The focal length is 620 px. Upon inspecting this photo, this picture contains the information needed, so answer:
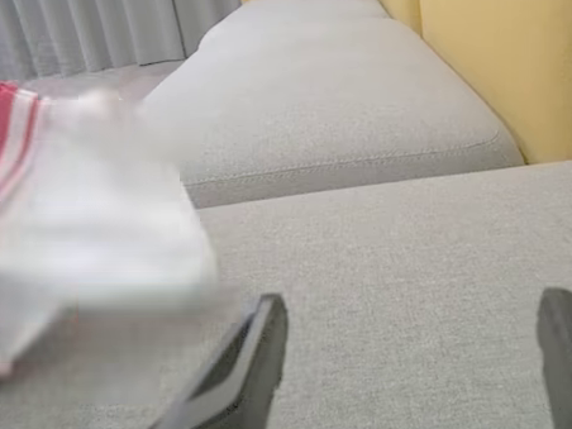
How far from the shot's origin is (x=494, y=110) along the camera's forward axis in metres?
0.88

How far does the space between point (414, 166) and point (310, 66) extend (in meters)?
0.41

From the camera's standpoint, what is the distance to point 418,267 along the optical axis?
353 millimetres

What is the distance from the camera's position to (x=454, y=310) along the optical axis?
30.8cm

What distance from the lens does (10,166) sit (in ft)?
1.15

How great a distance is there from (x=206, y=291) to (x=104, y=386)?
0.257 ft

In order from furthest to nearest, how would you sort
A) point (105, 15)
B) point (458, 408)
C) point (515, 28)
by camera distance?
point (105, 15), point (515, 28), point (458, 408)

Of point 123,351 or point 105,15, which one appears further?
point 105,15

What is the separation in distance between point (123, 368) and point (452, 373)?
15.8 cm

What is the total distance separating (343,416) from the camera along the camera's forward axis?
0.842 feet

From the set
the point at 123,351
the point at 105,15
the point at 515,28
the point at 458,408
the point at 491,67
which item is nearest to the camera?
the point at 458,408

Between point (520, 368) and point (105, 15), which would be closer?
point (520, 368)

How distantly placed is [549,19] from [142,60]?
143.10 inches

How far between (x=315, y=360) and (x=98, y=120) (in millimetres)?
178

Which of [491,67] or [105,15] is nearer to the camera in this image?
[491,67]

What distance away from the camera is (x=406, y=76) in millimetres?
935

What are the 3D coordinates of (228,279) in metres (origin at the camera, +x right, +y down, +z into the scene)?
(-0.033, 0.038, 0.378)

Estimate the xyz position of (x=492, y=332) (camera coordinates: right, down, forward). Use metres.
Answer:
(0.099, 0.057, 0.287)

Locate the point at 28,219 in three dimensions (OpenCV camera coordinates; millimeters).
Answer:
(-125, 3, 337)

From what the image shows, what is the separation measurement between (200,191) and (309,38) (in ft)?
2.23

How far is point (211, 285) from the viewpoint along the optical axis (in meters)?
0.36

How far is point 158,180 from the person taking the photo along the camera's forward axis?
36.0cm

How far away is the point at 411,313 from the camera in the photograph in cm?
31.2
